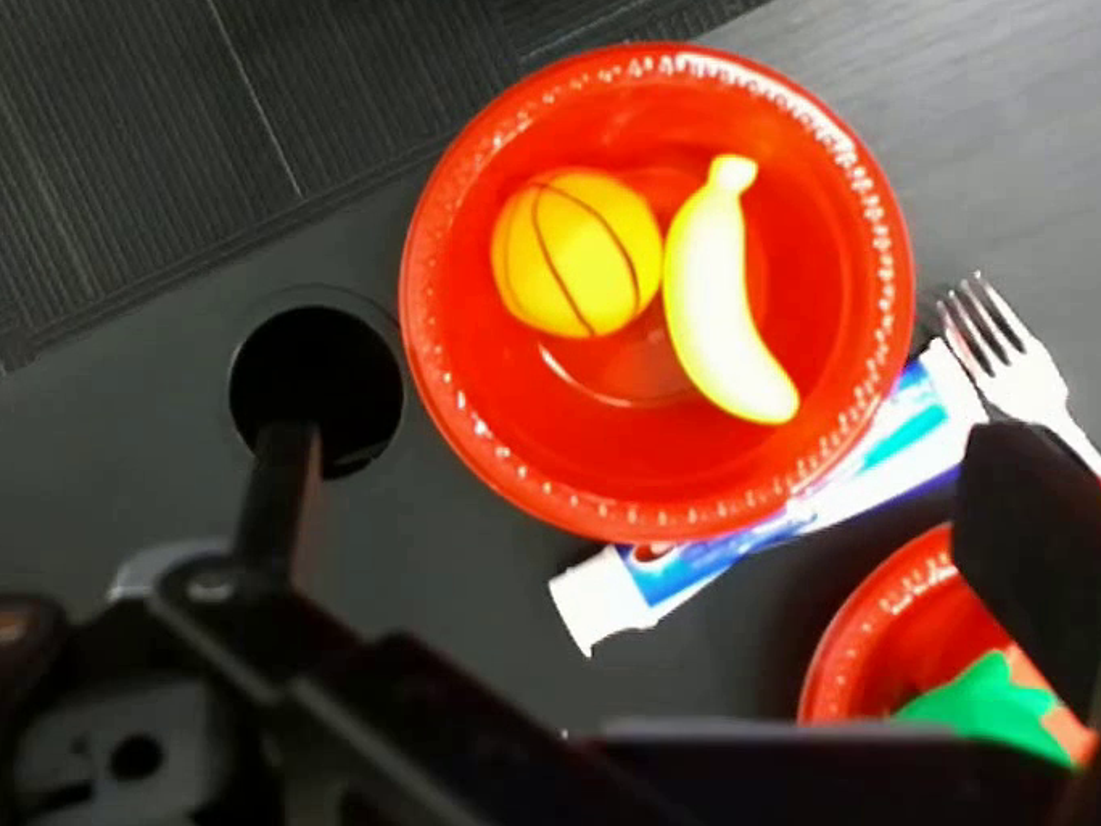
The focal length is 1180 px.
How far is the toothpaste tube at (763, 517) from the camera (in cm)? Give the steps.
Physical size ~ 17.5 cm
Endpoints: (571, 636), (972, 388)
Size in pixels = sqrt((972 - 571)**2 + (636 - 388)**2) = 471 px
Depth = focal length * physical size / size in pixels = 1180 * 17.5 / 471 = 43.8 cm
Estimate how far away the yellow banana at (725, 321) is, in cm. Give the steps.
Physical size ~ 8.2 cm
Endpoints: (702, 187), (743, 417)
Size in pixels = sqrt((743 - 702)**2 + (417 - 187)**2) = 234 px
Depth = focal length * physical size / size in pixels = 1180 * 8.2 / 234 = 41.4 cm
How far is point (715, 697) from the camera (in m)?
0.462
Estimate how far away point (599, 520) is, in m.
0.422
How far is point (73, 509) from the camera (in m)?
0.495
